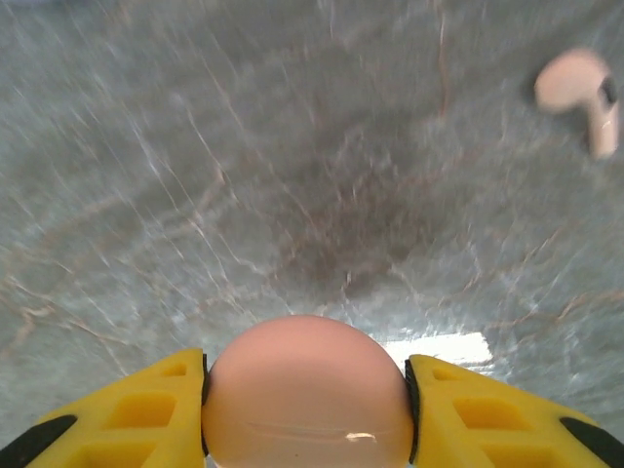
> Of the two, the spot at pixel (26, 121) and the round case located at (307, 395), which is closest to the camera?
The round case located at (307, 395), it seems.
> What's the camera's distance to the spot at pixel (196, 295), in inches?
5.7 inches.
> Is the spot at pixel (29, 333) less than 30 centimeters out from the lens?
yes
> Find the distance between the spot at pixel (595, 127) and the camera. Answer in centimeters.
Maybe 11.0 centimeters.
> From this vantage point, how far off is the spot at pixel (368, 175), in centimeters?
Close to 12.8 centimeters.
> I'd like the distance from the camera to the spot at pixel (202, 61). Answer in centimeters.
Estimated at 12.7 centimeters.
